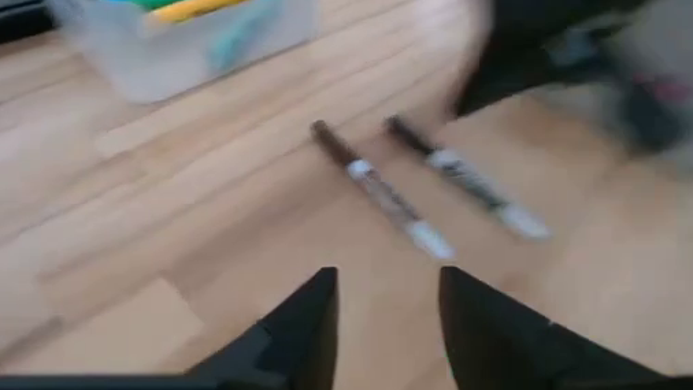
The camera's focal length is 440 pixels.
Need depth of point (x=269, y=190) from the camera. Measure in inches. Reply in plain English. -> The distance from the camera to point (x=269, y=190) is 11.6 inches.
Tell me how far into the scene point (x=406, y=273) sits, measured from the camera. Measure in inches. Reply in plain English. -> Point (x=406, y=273) has a depth from the camera of 10.5 inches.
Along the viewing direction, how far away is point (x=425, y=58)? Measure in inches. Reply in plain English. -> Point (x=425, y=58) lies at roughly 16.4 inches from the camera.
Find which of point (x=65, y=32) and point (x=297, y=335) lies farther from the camera. Reply in plain English. -> Comparing how far point (x=65, y=32) and point (x=297, y=335) are from the camera, the farther is point (x=65, y=32).
In three-dimensional space, how far apart are point (x=297, y=335) and point (x=425, y=58)? Measure in inches. Reply in plain English. -> Between point (x=297, y=335) and point (x=425, y=58), the distance is 15.2 inches.
What's the distance between point (x=269, y=190) and point (x=65, y=32)? Measure in inches. Reply in plain English. -> As the crow flies, point (x=269, y=190) to point (x=65, y=32) is 8.8 inches.
Quick one: depth of point (x=484, y=323)? Measure in inches. Reply in plain English. -> Judging by eye, point (x=484, y=323) is 3.0 inches from the camera.
